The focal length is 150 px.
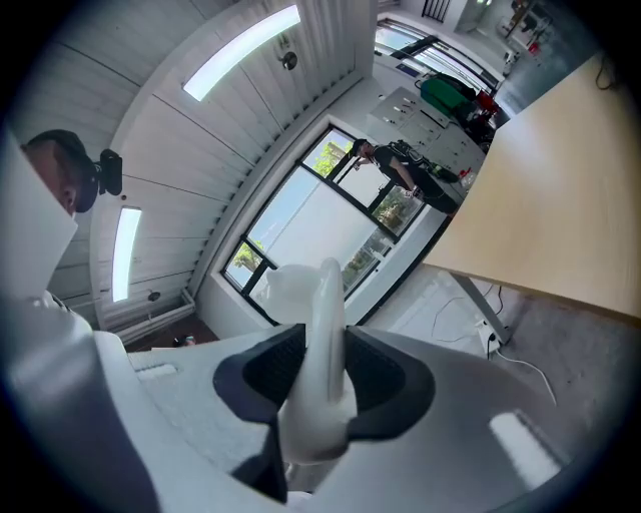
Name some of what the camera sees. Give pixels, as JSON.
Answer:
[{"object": "dish", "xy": [314, 340]}]

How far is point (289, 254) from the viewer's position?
2506 mm

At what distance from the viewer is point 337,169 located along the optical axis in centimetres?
230.5

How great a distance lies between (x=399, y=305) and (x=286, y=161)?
2644 mm

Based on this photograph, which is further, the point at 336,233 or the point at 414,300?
the point at 336,233

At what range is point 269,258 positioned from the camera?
255.7cm

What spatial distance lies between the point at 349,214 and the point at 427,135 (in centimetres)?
154.1

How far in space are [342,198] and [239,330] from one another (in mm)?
2893

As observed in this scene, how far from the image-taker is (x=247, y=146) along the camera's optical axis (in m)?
1.67

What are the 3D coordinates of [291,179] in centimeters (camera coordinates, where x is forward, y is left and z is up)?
(242.1, 57.2, 122.0)

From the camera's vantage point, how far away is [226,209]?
2.14 meters

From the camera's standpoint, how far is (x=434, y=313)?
1119mm

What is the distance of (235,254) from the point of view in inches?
102.82

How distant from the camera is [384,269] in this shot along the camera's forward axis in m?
2.00

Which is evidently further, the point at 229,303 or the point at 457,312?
the point at 229,303

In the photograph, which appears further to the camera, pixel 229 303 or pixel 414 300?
pixel 229 303

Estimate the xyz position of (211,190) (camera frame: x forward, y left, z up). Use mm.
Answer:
(1685, 1521, 812)

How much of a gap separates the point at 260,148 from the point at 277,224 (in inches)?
48.11
